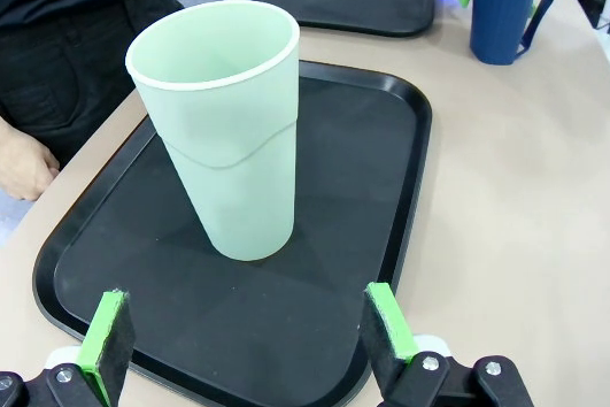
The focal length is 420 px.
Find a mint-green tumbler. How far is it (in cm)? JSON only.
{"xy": [244, 101], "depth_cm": 18.0}
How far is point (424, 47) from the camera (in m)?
0.45
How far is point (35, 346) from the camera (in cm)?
27.0
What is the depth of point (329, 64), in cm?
42.6
